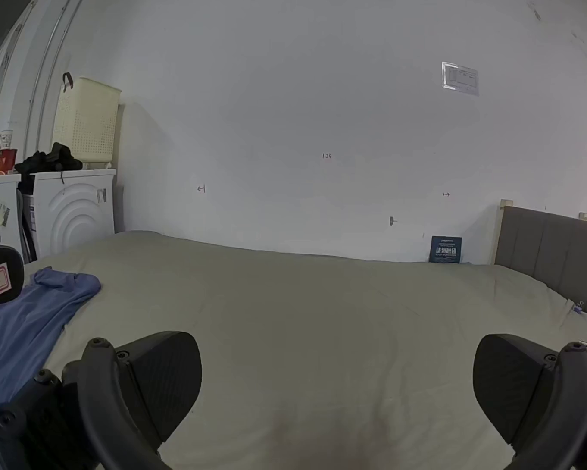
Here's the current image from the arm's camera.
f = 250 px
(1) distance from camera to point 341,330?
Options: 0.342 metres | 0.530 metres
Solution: 0.530 metres
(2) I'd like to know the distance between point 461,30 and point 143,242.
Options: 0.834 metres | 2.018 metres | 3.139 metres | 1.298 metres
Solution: 2.018 metres
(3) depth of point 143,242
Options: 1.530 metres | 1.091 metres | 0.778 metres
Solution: 1.091 metres
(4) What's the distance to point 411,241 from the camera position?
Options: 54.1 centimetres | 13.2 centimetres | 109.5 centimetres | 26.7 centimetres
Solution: 109.5 centimetres
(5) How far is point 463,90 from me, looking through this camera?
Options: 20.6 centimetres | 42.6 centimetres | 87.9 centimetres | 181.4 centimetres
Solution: 87.9 centimetres
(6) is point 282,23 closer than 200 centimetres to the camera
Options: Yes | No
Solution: Yes
